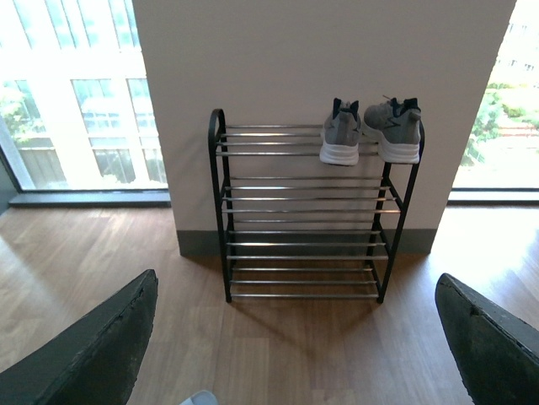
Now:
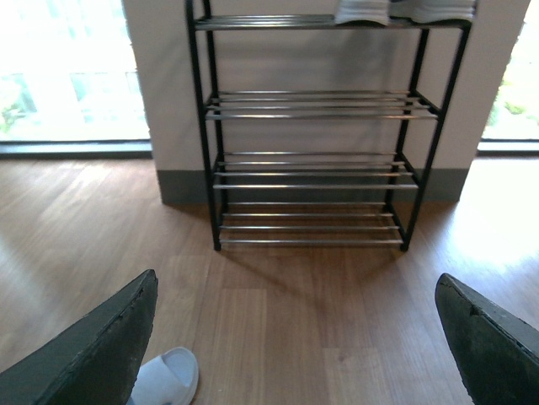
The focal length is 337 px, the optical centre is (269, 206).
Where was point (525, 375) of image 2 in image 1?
on the gripper
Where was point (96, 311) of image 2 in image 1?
on the gripper
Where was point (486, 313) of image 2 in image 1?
on the gripper
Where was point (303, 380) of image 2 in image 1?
out of view
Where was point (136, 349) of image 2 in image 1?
on the gripper
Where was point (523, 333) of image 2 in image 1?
on the gripper
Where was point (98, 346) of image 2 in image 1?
on the gripper
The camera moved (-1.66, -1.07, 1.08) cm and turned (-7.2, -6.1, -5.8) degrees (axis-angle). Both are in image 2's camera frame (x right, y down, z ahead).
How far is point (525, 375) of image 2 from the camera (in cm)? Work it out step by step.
Match in image 1: it moves with the camera, so can't triangulate
Depth ≈ 6.9 cm
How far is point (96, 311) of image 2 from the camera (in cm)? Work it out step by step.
Match in image 1: it moves with the camera, so can't triangulate
Depth ≈ 7.8 cm
